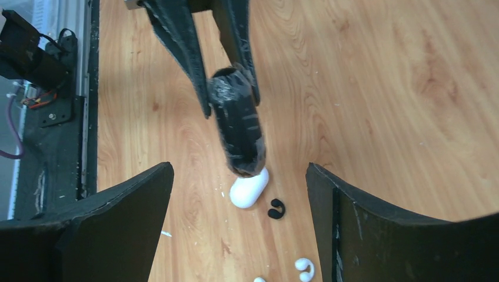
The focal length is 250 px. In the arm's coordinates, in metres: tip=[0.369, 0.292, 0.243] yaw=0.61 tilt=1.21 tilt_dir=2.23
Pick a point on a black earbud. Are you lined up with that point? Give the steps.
Black earbud: pixel (274, 214)
Where the gripper would land if lowered vertically: (236, 169)
Error right in the image ≈ 0.011 m
Error up in the image ≈ -0.016 m
Image right, in the arm's axes = (cos(yaw), sin(yaw)) = (cos(0.61), sin(0.61)) = (0.820, 0.573)
Image up, in the arm's axes = (-sin(yaw), cos(yaw)) = (-0.573, 0.820)
Move = error right · image right + error up · image up = 0.011 · (0.820, 0.573) + (-0.016) · (-0.573, 0.820) = (0.018, -0.007) m
New position = tip + move = (0.369, 0.292) + (0.018, -0.007) = (0.387, 0.285) m
Length of the move = √(0.018² + (-0.007)²) = 0.019 m
Lined up (within 0.02 m)? 0.019 < 0.02, so yes
